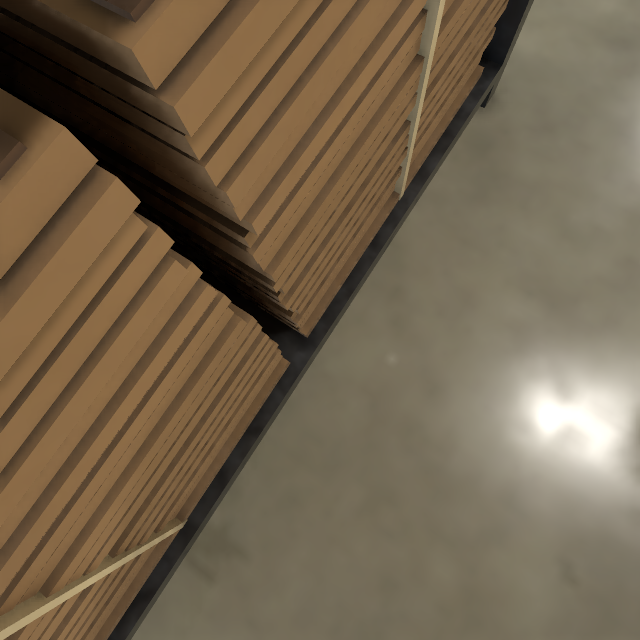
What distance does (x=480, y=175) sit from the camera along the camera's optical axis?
770 mm

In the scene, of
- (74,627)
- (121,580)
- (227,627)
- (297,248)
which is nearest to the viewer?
(297,248)

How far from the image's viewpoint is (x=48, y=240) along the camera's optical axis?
0.15 meters

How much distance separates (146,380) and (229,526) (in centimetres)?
49.4

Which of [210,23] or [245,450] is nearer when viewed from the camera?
[210,23]

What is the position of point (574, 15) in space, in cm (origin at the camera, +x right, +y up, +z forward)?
(51.3, 61.3, 83.5)

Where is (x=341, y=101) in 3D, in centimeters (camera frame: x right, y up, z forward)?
(1.5, 15.4, 29.3)

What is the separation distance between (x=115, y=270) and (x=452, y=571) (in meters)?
0.65

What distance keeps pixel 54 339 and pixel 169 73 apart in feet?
0.40

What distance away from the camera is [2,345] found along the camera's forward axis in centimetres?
15.4

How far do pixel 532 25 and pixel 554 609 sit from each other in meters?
1.04

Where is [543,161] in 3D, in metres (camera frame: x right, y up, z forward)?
(0.413, 0.293, 0.766)

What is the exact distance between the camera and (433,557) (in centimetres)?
62.8

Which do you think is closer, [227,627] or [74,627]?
[74,627]

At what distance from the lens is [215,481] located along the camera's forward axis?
1.916 feet

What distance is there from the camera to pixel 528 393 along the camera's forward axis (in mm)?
673

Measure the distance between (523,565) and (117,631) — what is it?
22.71 inches

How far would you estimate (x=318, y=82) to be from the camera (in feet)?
0.83

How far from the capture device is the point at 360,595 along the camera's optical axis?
0.62m

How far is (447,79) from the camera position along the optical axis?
529 millimetres

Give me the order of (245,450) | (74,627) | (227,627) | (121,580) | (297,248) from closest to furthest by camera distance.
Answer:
1. (297,248)
2. (74,627)
3. (121,580)
4. (245,450)
5. (227,627)

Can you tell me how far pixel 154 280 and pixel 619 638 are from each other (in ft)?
2.58
